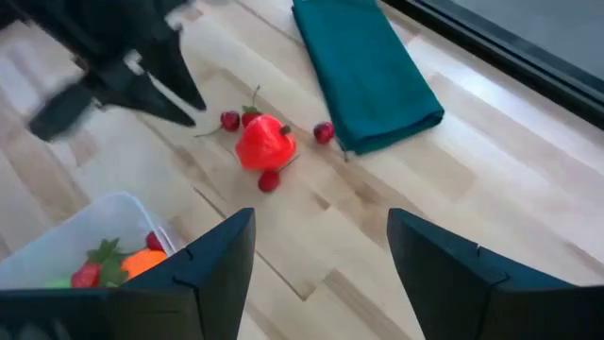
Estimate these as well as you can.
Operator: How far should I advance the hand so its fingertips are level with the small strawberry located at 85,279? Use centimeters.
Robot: 10.5 centimeters
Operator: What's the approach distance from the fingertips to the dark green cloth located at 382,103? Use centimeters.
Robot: 26.2 centimeters
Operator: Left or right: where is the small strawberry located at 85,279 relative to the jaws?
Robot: left
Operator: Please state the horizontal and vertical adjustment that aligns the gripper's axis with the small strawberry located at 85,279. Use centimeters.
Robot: 18.7 centimeters left / 11.5 centimeters down
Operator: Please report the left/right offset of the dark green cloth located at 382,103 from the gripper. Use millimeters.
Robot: 83 millimeters right
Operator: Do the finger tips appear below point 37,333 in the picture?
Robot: no
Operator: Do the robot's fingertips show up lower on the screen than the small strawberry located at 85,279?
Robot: no
